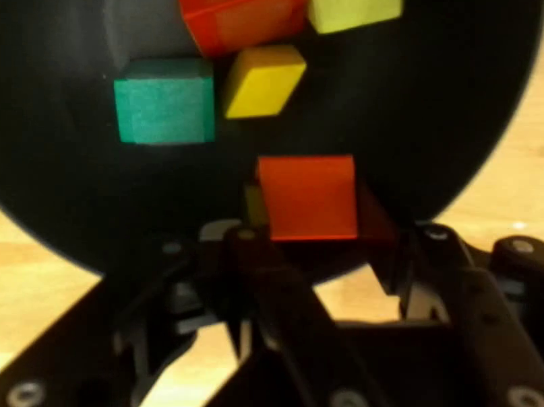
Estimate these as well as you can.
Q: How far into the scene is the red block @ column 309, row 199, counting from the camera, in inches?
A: About 6.3 inches
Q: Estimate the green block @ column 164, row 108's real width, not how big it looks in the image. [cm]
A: About 3.3 centimeters
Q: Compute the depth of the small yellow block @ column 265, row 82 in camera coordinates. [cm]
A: About 17.2 centimeters
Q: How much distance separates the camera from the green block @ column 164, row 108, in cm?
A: About 16.7 centimeters
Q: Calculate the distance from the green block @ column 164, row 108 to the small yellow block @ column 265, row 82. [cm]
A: About 3.6 centimeters
